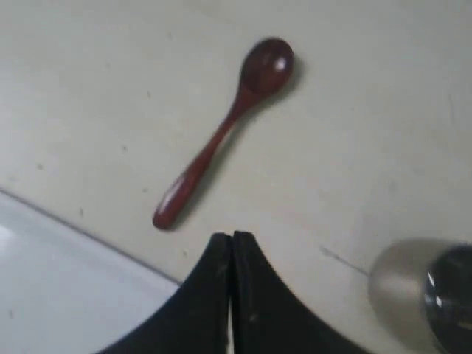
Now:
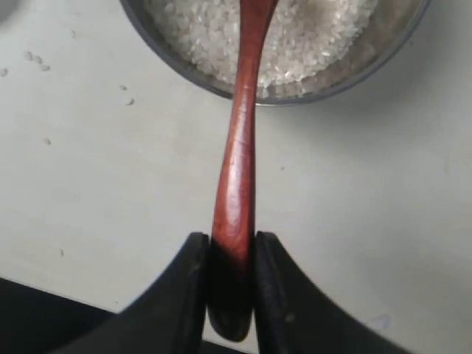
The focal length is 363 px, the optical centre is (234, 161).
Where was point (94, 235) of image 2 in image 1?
out of view
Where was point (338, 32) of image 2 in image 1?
out of view
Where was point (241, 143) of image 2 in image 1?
moved
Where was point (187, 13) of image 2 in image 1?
out of view
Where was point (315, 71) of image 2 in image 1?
out of view
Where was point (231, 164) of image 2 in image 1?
moved
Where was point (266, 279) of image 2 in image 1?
on the gripper
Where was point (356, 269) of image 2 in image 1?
out of view
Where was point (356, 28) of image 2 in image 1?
out of view
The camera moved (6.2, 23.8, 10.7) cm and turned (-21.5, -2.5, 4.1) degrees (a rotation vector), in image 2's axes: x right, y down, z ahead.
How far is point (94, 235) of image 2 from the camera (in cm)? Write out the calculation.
Same point in image 1: out of view, so can't triangulate
Depth ≈ 22.1 cm
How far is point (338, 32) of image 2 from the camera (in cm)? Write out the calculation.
Same point in image 1: out of view, so can't triangulate
Depth ≈ 17.7 cm
